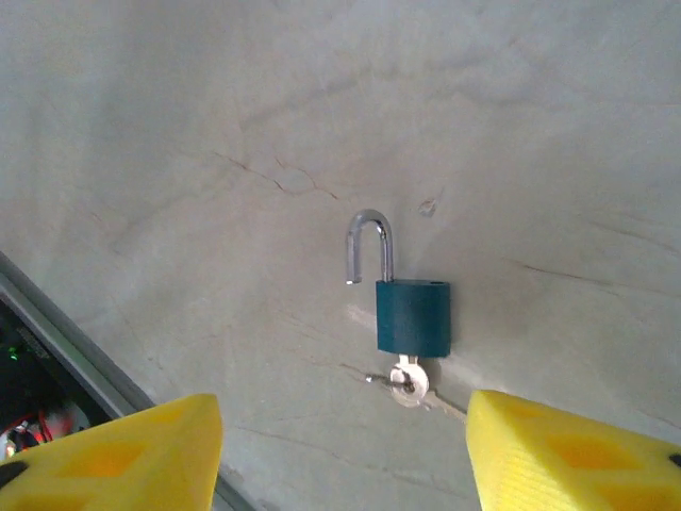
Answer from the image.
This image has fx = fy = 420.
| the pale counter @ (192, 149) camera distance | 206 mm |
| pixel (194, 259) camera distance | 212 mm |
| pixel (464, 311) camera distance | 138 mm |
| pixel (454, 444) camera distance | 144 mm |
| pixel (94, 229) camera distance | 266 mm |
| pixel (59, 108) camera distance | 277 mm |
